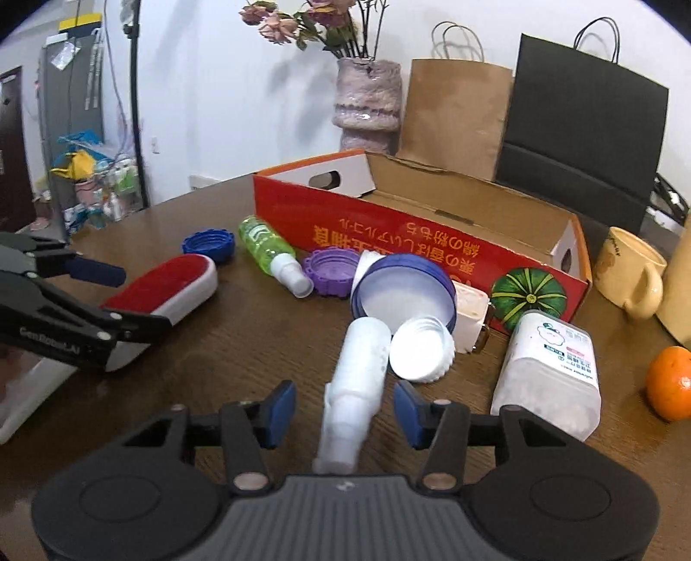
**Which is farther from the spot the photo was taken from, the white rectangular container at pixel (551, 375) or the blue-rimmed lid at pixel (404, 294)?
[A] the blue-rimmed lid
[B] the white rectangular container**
[A]

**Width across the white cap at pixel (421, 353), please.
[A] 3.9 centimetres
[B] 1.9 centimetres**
[A]

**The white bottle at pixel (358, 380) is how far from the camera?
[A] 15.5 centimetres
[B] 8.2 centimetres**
[A]

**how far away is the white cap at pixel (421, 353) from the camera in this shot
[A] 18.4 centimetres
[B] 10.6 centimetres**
[A]

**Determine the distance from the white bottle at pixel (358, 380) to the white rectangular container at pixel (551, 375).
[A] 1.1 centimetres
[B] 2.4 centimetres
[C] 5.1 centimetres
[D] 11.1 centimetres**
[D]

